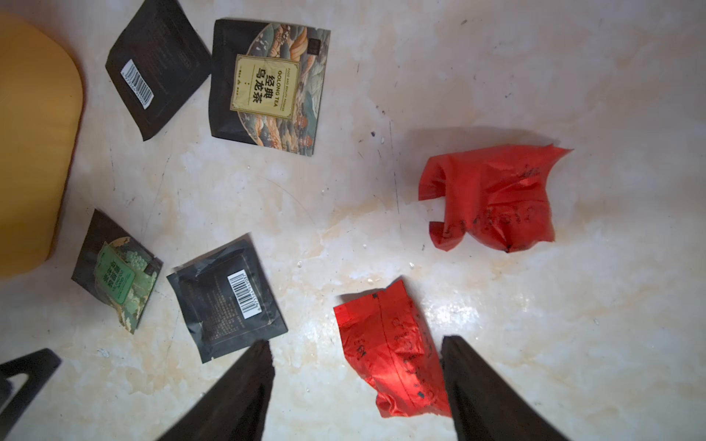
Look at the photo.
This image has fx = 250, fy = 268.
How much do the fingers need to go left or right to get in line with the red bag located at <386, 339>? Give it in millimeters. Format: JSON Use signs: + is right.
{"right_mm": 20}
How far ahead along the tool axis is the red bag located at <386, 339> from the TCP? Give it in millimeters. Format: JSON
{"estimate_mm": 47}
